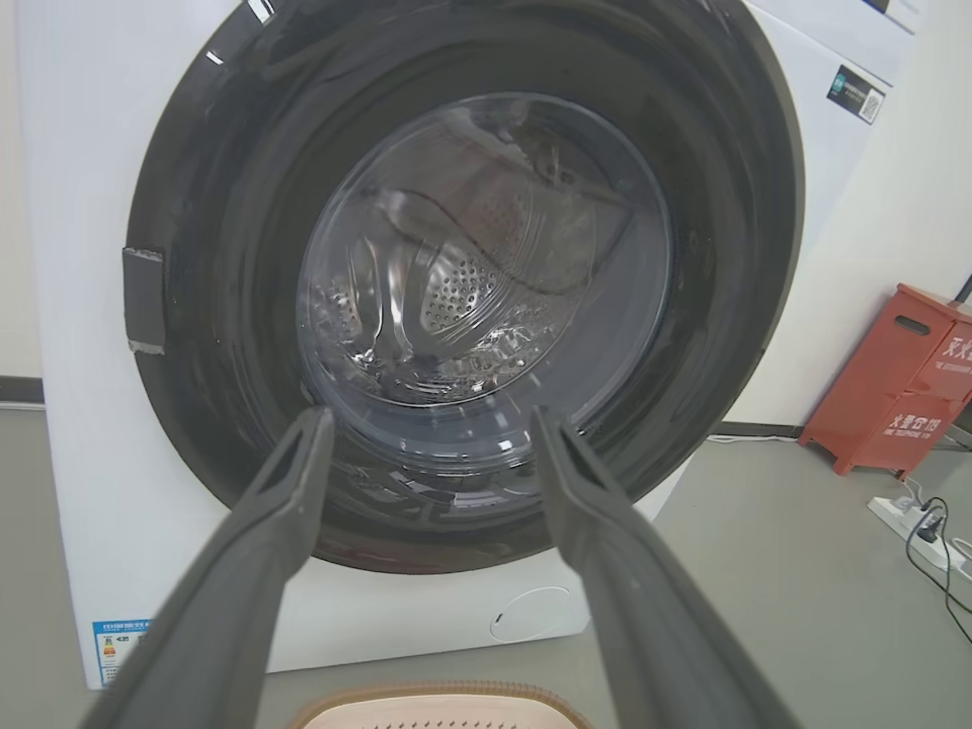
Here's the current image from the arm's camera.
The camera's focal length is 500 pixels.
The red box length, in metres? Digits only. Answer: 0.438
So how far away from us is the red box in this picture, in metres? Digits only. Answer: 1.058
